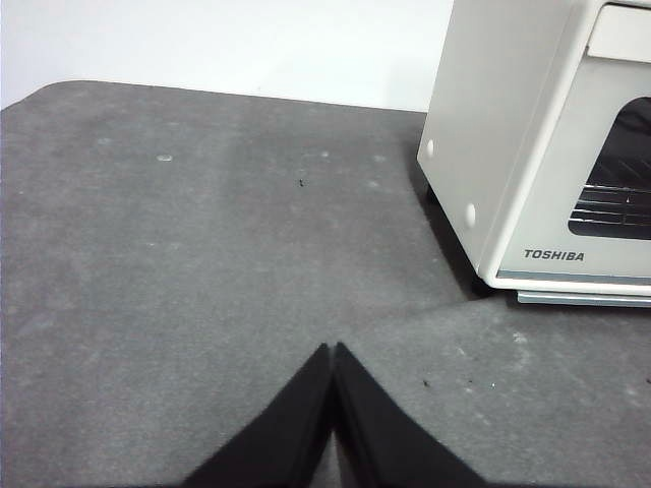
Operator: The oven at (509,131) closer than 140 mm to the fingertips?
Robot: no
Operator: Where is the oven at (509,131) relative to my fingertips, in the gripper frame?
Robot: right by 105 mm, up by 37 mm, forward by 181 mm
